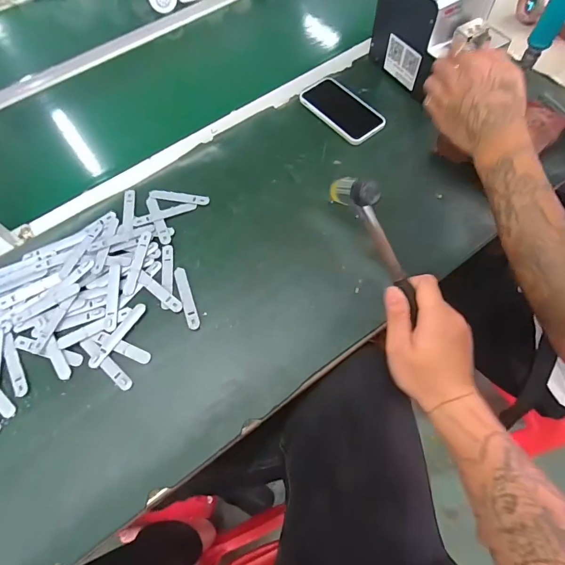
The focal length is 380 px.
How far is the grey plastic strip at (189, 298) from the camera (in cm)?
50.4
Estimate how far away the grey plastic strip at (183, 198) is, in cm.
57.8
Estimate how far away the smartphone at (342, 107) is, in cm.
63.8
